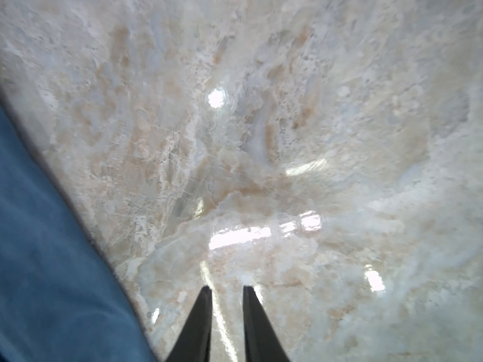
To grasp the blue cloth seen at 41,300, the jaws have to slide left.
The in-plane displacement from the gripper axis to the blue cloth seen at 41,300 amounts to 5.8 inches to the left and 2.2 inches down.
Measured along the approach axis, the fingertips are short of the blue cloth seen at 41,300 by 1.4 inches.
